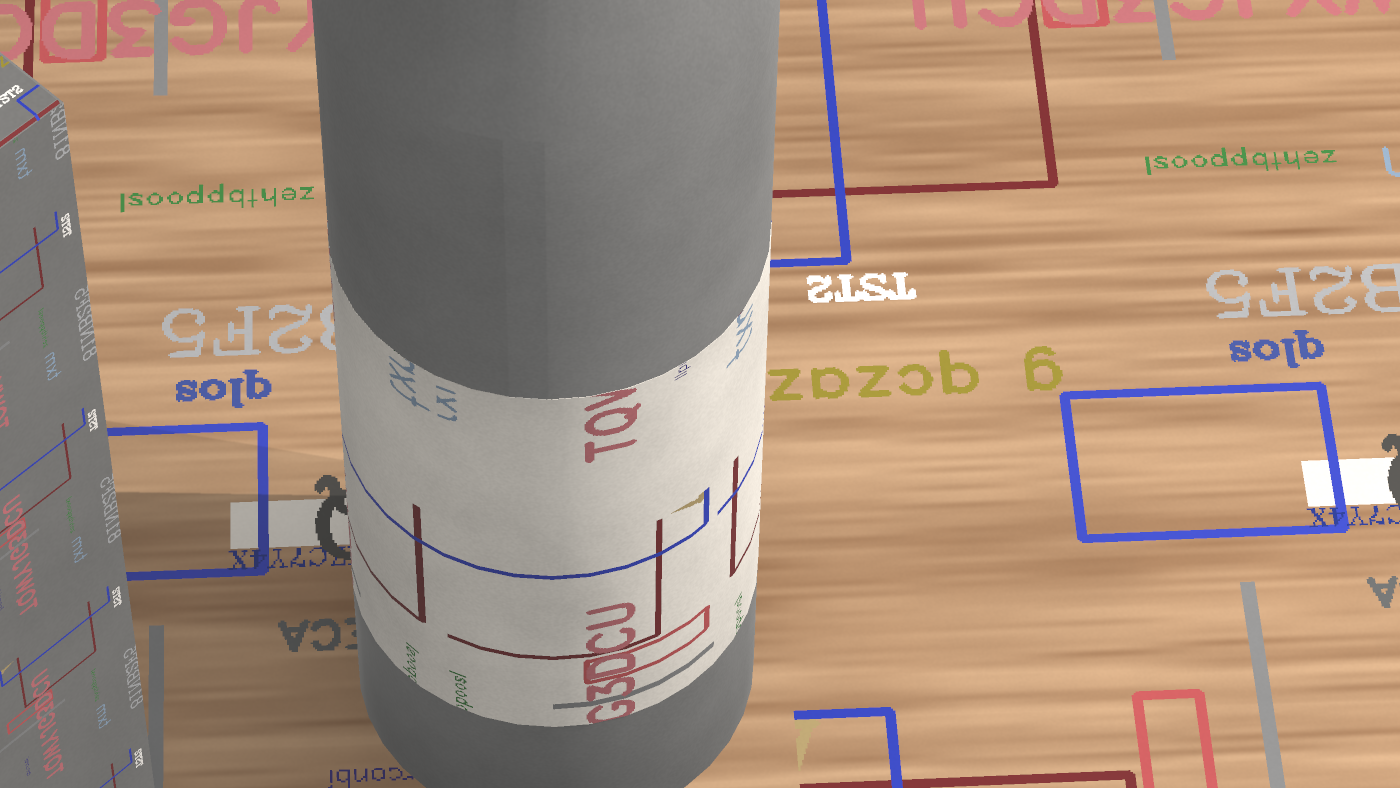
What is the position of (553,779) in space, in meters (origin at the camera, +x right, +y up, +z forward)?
(-0.031, -0.083, 1.090)

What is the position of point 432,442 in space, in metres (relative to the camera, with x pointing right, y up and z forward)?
(-0.053, -0.010, 1.004)

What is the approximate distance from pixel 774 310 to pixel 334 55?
0.273 meters

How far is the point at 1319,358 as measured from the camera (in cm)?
118.6

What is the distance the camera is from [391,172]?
3.094 feet

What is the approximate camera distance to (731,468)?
3.393ft

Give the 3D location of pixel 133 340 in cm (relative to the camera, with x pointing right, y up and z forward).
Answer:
(-13.2, 1.2, 118.4)

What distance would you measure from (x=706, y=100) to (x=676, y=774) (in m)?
0.223

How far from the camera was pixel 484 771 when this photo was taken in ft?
3.584

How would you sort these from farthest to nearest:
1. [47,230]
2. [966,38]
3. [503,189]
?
[966,38]
[503,189]
[47,230]

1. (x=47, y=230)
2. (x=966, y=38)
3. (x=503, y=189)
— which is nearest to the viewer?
(x=47, y=230)

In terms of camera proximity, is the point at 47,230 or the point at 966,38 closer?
the point at 47,230

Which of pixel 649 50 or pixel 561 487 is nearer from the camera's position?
pixel 649 50

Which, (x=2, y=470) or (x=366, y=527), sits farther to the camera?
(x=366, y=527)

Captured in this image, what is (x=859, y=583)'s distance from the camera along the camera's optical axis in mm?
1146

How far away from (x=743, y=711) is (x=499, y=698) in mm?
76

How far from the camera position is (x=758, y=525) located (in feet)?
3.541

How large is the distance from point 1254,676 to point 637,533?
177 millimetres

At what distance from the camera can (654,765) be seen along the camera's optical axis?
1097 mm

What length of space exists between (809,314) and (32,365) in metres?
0.331

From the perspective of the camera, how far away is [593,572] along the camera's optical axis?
1030 millimetres

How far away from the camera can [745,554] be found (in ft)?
3.513

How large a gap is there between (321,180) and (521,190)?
0.289 metres
